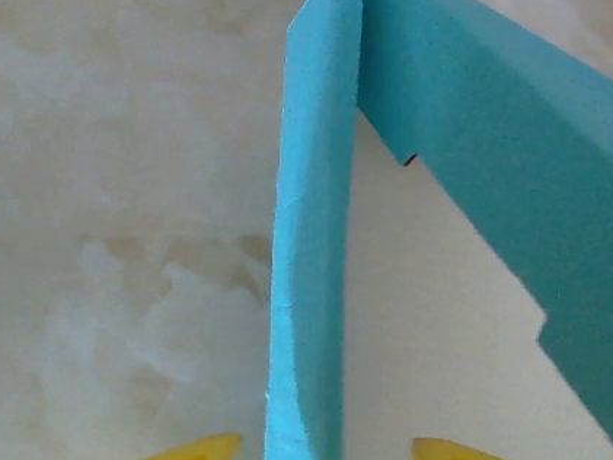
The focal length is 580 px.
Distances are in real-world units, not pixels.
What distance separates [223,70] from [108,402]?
10.1cm

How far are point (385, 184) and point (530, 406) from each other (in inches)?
3.60

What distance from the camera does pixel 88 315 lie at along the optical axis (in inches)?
5.88

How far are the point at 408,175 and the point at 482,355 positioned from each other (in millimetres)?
66

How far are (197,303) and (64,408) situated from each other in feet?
0.139

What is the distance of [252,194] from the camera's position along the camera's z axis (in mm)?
173

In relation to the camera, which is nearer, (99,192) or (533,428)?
(99,192)

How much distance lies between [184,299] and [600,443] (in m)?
0.156

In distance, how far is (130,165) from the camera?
0.162 metres

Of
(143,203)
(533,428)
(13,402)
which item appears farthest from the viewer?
(533,428)

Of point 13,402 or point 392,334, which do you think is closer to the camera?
point 13,402

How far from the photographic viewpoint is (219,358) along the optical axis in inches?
6.25

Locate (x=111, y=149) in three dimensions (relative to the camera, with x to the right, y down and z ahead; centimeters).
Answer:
(-5.4, -2.2, 16.1)

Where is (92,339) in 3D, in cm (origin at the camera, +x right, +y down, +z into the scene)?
(-5.5, 2.8, 14.8)

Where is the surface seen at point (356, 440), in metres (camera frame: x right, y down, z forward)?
(0.015, 0.062, 0.166)

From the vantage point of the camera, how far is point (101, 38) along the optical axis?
166 mm

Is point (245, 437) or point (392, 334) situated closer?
point (245, 437)

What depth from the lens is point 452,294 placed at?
0.190 metres

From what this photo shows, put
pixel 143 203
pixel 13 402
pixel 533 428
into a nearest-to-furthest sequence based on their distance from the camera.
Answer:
pixel 13 402 < pixel 143 203 < pixel 533 428

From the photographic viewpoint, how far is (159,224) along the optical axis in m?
0.161

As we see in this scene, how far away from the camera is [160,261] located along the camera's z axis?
159 millimetres

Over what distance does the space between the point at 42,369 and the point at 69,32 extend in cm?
9.2

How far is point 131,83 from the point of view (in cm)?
16.7
